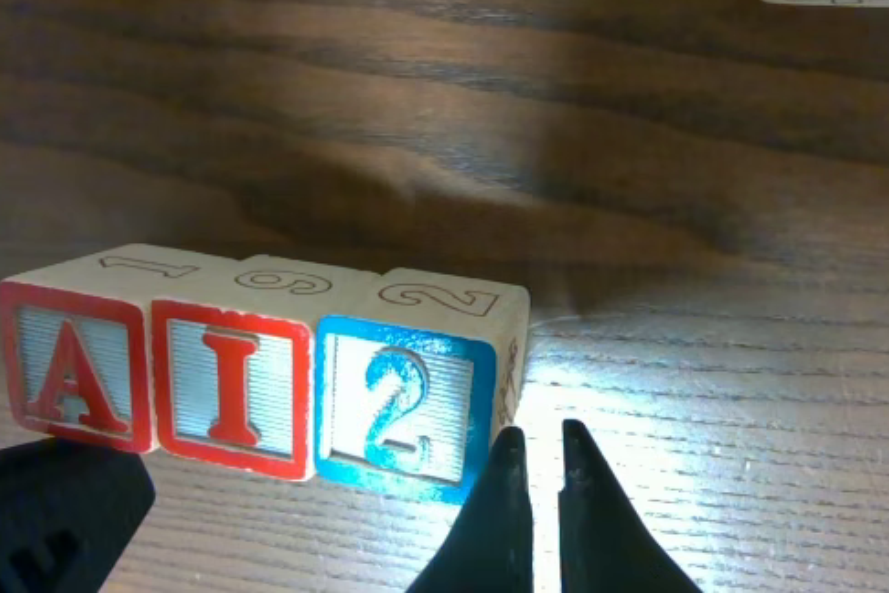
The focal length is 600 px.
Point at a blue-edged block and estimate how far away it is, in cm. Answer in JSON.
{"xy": [346, 471], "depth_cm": 9.7}
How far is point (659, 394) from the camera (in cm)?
11.8
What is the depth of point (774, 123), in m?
0.10
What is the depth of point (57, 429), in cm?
10.6
